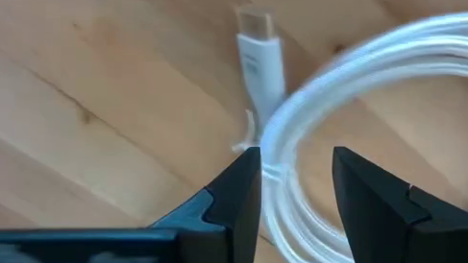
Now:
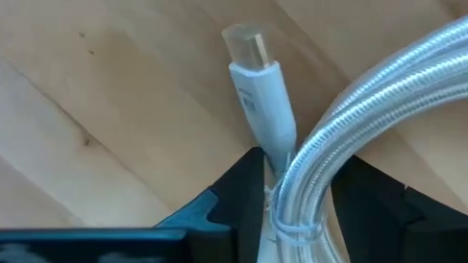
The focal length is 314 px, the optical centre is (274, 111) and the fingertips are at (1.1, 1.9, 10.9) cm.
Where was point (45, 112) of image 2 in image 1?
[46, 97]
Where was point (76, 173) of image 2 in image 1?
[79, 148]
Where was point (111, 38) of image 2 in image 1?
[101, 27]
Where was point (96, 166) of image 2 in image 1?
[97, 139]
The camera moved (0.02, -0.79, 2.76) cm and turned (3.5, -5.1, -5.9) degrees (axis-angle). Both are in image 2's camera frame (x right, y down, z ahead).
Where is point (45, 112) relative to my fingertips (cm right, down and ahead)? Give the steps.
Match in image 1: (46, 97)
Lens distortion: small
With the camera's turn undone = (46, 97) rotated by (-3.5, 5.1, 5.9) degrees = (88, 96)
Shift in x = 88 - 45 = 43 px
Pixels from centre = 88 - 274 = -186 px
Depth = (focal length * move right - pixels from centre * move ahead) / shift = (314 * 0.02 - (-186) * 2.76) / 43 = (6.28 - (-513.36)) / 43 = 519.64 / 43 = 12.1 cm
Right of the camera = (x - centre x) * depth / focal length = (45 - 274) * 12.1 / 314 = -8.8 cm
Down from the camera = (y - centre y) * depth / focal length = (112 - 111) * 12.1 / 314 = 0.0 cm
From the fingertips = (right, down, depth) - fingertips = (-8.8, 0.0, 12.1) - (1.1, 1.9, 10.9) = (-9.9, -1.9, 1.2) cm
If I closed now, would that point be between the fingertips? no
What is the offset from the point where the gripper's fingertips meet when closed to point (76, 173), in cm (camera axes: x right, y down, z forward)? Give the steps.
Match in image 1: (79, 148)
Lens distortion: small
With the camera's turn undone = (79, 148) rotated by (-3.5, 5.1, 5.9) degrees = (111, 147)
Shift in x = 111 - 76 = 35 px
Pixels from centre = 111 - 274 = -163 px
Depth = (focal length * move right - pixels from centre * move ahead) / shift = (314 * 0.02 - (-163) * 2.76) / 35 = (6.28 - (-449.88)) / 35 = 456.16 / 35 = 13.0 cm
Right of the camera = (x - centre x) * depth / focal length = (76 - 274) * 13.0 / 314 = -8.2 cm
Down from the camera = (y - centre y) * depth / focal length = (173 - 111) * 13.0 / 314 = 2.6 cm
From the fingertips = (right, down, depth) - fingertips = (-8.2, 2.6, 13.0) - (1.1, 1.9, 10.9) = (-9.3, 0.7, 2.1) cm
If I closed now, would that point be between the fingertips? no
